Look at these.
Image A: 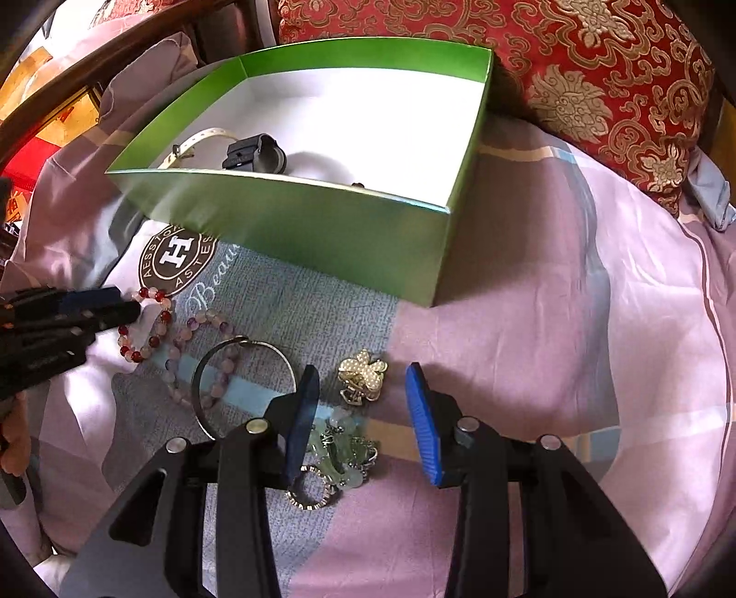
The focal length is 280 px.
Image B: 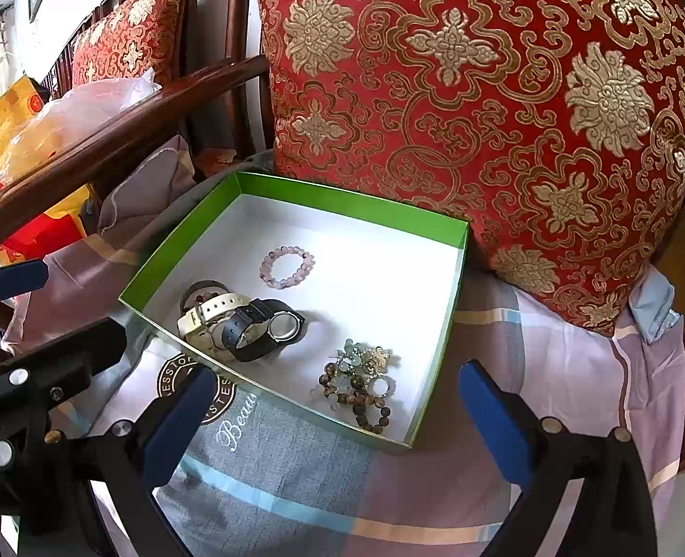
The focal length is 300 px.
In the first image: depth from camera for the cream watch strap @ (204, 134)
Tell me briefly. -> It's roughly 5.9 in from the lens.
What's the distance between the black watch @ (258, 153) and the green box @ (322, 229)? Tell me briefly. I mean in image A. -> Around 3.1 in, point to point.
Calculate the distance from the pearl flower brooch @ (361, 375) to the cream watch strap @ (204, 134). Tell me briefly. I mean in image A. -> Estimated: 7.3 in.
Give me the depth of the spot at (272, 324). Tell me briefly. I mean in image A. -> The depth is 5.8 in.
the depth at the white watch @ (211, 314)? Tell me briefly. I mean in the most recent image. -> Estimated at 8.8 in.
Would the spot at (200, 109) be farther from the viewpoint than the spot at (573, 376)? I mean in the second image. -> Yep
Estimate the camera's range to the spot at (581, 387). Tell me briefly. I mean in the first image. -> About 4.1 in.
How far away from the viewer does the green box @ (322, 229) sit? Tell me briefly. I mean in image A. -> 4.5 in.
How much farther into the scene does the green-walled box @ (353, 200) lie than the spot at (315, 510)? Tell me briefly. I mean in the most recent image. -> 4.7 in farther.
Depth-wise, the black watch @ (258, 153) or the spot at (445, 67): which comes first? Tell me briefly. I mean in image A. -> I'd say the black watch @ (258, 153).
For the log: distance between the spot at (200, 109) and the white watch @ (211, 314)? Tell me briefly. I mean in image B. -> I get 19.3 in.
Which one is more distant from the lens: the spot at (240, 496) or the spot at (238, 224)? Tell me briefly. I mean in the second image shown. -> I think the spot at (238, 224).
